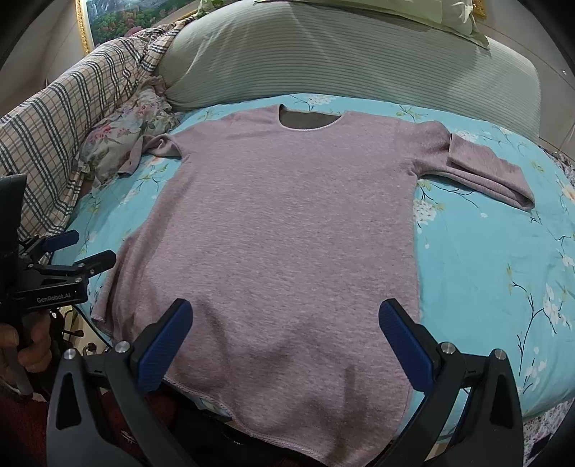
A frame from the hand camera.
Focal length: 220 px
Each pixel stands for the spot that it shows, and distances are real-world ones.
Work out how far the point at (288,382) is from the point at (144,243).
283 mm.
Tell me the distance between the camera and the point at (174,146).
476 mm.
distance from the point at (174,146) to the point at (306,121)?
333 mm.
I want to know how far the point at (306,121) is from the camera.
464 mm.
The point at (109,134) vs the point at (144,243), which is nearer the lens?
The point at (144,243).
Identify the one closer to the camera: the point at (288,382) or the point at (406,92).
The point at (288,382).
